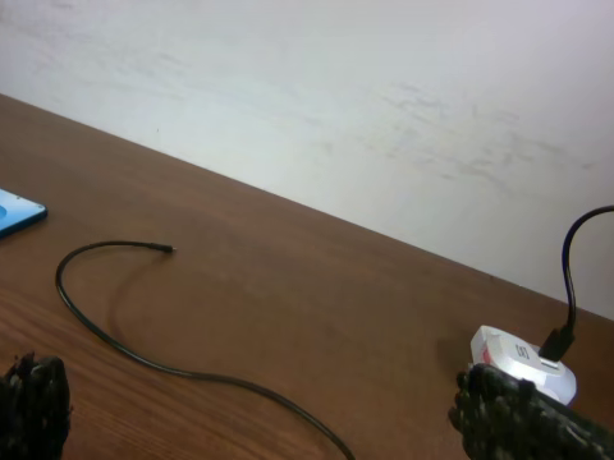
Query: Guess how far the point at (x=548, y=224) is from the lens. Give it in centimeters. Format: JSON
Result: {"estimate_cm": 58.5}
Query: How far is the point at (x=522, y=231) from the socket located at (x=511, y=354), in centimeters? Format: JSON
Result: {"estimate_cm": 29.1}
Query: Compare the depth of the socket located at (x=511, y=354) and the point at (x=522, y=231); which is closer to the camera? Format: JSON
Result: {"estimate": "socket located at (x=511, y=354)"}
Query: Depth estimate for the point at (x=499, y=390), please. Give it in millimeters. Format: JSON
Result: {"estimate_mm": 86}
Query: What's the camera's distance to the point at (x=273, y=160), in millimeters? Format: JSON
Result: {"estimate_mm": 626}
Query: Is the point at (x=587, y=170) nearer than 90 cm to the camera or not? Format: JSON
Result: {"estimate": true}
